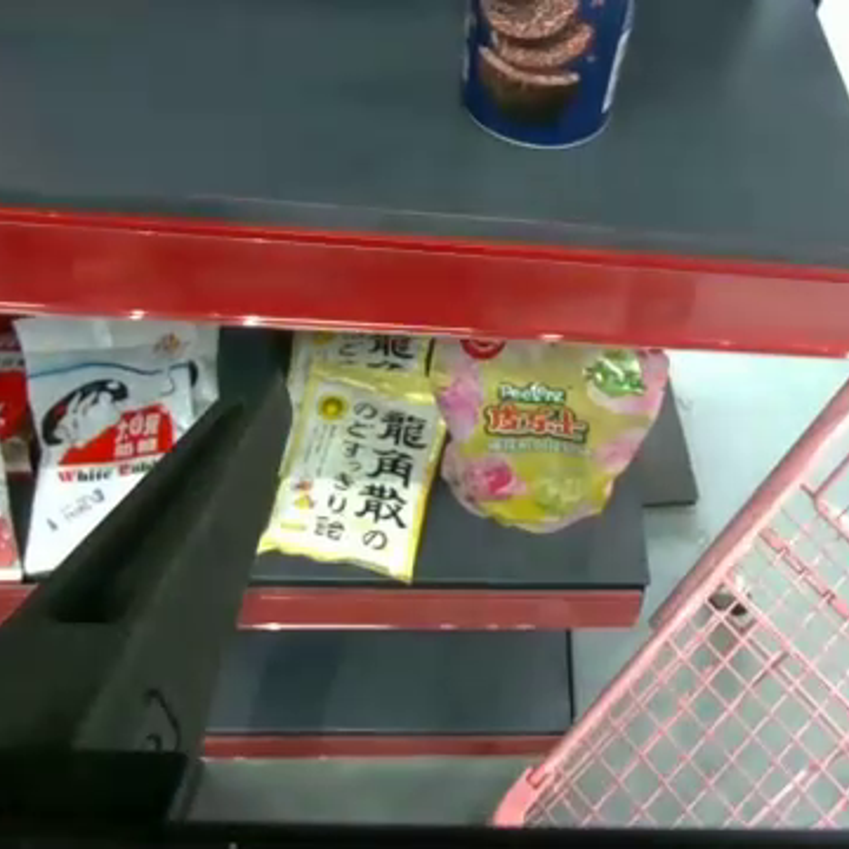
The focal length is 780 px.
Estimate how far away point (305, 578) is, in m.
0.636
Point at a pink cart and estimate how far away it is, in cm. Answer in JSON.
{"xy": [791, 715], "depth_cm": 112.3}
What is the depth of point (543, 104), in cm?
29.7
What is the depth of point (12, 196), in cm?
26.8
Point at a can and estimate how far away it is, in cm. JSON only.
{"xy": [543, 48], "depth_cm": 27.9}
